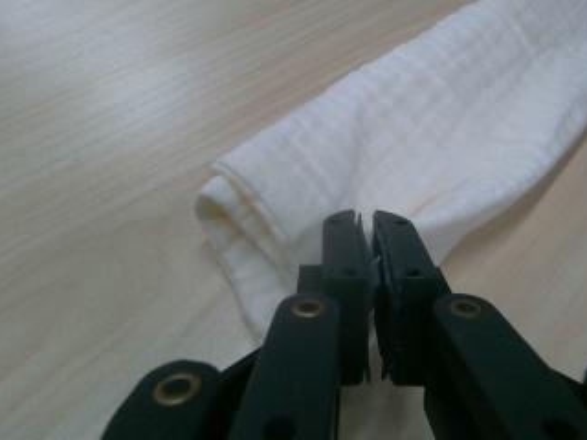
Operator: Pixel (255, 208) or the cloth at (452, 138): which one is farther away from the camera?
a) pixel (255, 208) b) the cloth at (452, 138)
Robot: b)
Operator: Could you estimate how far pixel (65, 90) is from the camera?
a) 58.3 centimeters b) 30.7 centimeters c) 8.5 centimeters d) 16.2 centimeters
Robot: d)
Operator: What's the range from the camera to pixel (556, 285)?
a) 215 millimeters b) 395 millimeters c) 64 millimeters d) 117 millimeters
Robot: d)
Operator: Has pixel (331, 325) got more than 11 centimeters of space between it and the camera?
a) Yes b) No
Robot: b)
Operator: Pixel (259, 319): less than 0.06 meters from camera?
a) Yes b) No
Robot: b)
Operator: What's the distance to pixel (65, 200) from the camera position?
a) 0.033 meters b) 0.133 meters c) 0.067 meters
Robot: b)
